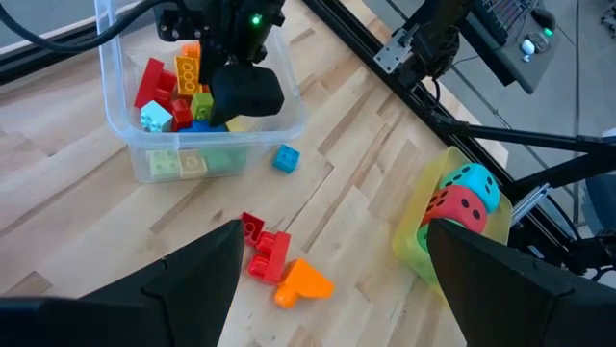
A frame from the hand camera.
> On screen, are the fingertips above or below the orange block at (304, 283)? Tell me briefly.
In the frame, the fingertips are above the orange block at (304, 283).
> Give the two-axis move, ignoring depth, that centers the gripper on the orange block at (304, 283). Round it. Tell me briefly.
That's 2 cm left and 21 cm down.
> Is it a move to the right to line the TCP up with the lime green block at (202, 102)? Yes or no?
no
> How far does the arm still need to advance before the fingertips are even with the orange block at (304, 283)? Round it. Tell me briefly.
Approx. 23 cm.
